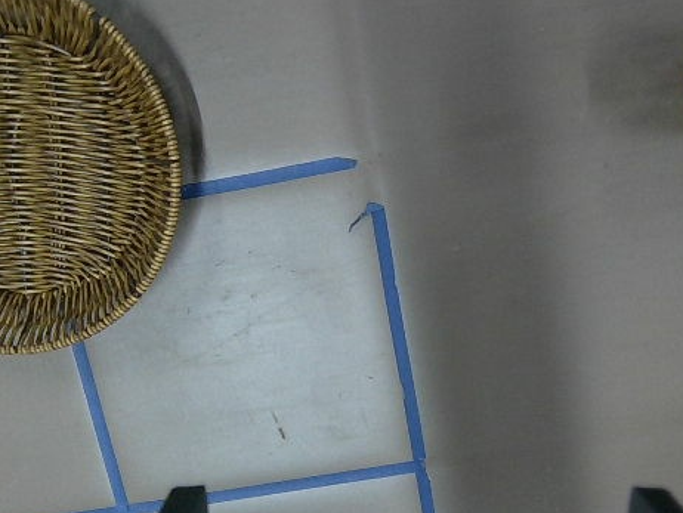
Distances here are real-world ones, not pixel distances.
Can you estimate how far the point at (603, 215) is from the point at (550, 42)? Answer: 4.9 in
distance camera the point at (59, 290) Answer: 19.7 in
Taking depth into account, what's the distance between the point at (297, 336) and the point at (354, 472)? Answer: 4.6 in
